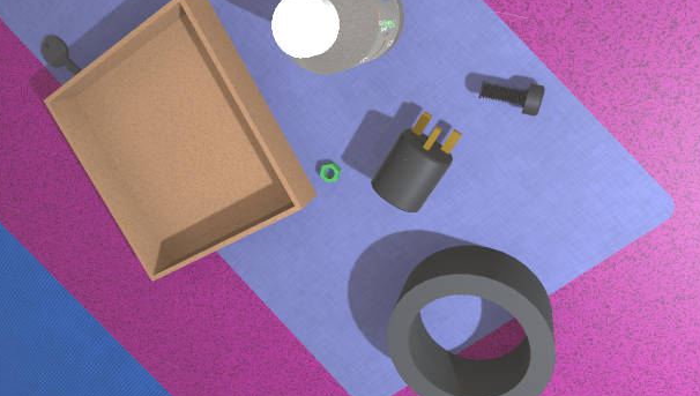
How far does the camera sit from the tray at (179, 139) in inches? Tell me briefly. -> In this image, the depth of the tray at (179, 139) is roughly 17.5 inches.
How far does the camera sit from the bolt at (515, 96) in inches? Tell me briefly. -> In this image, the depth of the bolt at (515, 96) is roughly 14.3 inches.
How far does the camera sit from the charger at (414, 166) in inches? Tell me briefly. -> In this image, the depth of the charger at (414, 166) is roughly 14.2 inches.
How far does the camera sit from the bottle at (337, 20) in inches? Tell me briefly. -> In this image, the depth of the bottle at (337, 20) is roughly 11.1 inches.
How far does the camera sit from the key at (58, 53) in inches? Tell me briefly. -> In this image, the depth of the key at (58, 53) is roughly 17.8 inches.
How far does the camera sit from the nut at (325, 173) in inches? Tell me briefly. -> In this image, the depth of the nut at (325, 173) is roughly 16.5 inches.
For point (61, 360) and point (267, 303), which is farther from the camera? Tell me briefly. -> Out of point (61, 360) and point (267, 303), the one further from the camera is point (61, 360).
